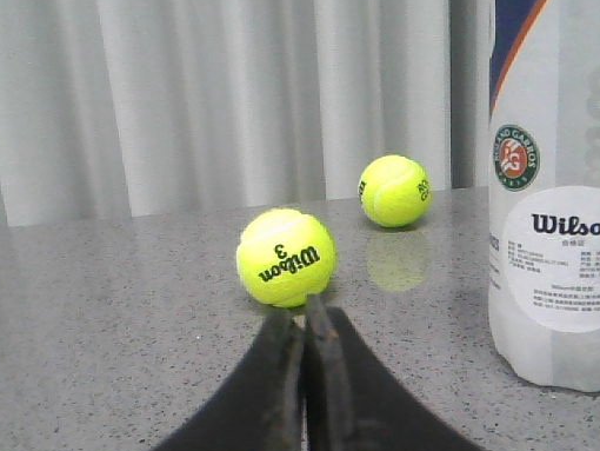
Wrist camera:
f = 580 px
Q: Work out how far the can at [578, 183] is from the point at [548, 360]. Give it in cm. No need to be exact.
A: 9cm
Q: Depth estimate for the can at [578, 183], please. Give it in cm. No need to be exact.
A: 25cm
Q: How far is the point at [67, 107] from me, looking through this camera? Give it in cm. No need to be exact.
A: 66cm
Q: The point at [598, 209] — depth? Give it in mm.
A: 248mm
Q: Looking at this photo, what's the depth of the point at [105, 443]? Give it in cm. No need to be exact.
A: 28cm
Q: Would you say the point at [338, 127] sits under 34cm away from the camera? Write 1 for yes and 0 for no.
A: 0
